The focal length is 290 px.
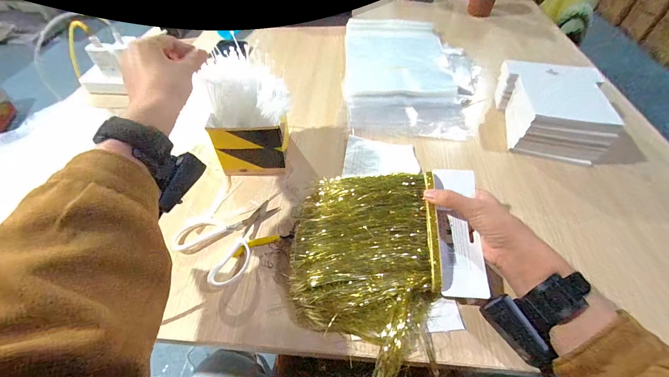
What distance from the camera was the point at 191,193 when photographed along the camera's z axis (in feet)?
1.51

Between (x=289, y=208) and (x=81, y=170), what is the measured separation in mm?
254

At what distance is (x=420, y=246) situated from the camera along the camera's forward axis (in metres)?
0.36

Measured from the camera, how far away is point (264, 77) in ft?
1.43

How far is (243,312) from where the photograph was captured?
349mm

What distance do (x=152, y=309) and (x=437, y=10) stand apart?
1288 millimetres

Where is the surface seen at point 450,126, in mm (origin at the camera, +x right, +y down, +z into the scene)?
(224, -120, 568)

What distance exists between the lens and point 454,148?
534mm

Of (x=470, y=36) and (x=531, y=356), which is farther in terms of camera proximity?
(x=470, y=36)

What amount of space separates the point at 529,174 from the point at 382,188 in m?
0.29

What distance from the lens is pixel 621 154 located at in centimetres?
57.5

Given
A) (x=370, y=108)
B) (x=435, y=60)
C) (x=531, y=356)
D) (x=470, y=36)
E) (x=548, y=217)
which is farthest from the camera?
(x=470, y=36)

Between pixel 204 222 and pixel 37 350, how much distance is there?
26.5cm

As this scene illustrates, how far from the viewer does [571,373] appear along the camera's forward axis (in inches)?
11.02

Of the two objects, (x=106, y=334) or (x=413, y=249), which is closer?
(x=106, y=334)

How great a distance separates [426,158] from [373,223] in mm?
215

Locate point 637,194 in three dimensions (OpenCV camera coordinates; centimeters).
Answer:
(49.9, 1.1, 48.1)

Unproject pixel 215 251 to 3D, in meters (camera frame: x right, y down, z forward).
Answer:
(-0.160, 0.085, 0.396)

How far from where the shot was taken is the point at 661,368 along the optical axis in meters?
0.25

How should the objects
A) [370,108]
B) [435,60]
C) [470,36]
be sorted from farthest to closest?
[470,36] > [435,60] > [370,108]

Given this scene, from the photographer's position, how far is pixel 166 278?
248 mm

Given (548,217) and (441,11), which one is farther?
(441,11)

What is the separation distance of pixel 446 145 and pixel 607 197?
263 millimetres
